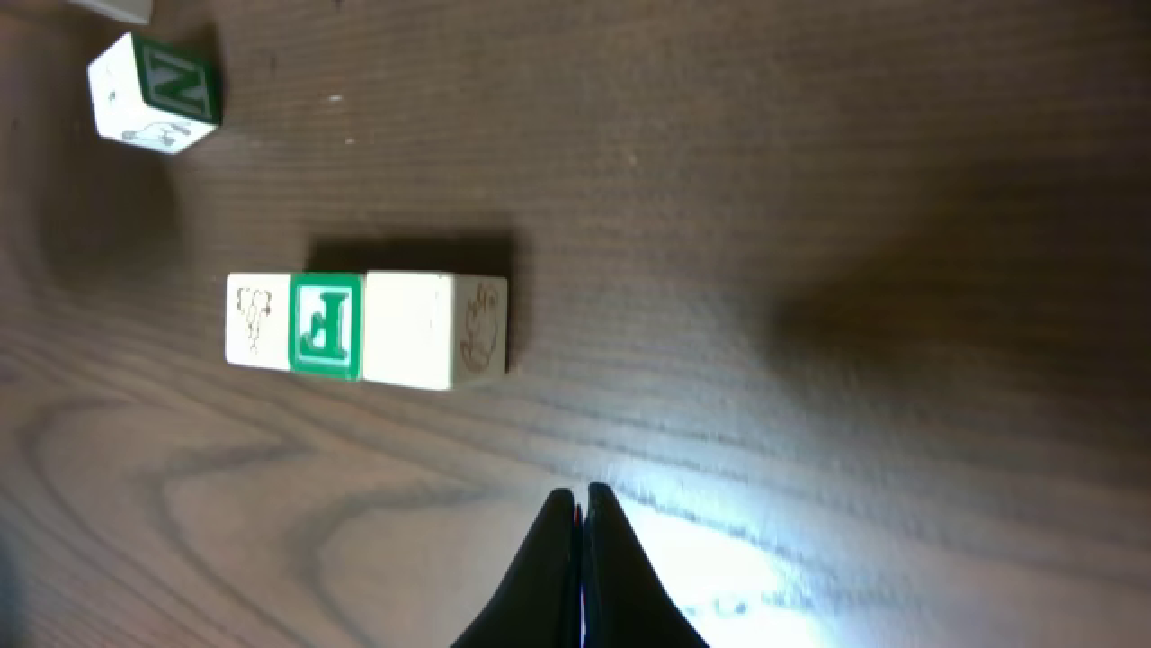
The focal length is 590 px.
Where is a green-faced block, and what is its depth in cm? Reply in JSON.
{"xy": [326, 333], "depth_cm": 16.8}
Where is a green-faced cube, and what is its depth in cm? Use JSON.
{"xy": [153, 87], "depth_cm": 21.3}
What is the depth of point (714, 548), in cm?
15.2
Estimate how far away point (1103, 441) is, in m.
0.117
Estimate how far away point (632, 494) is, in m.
0.161
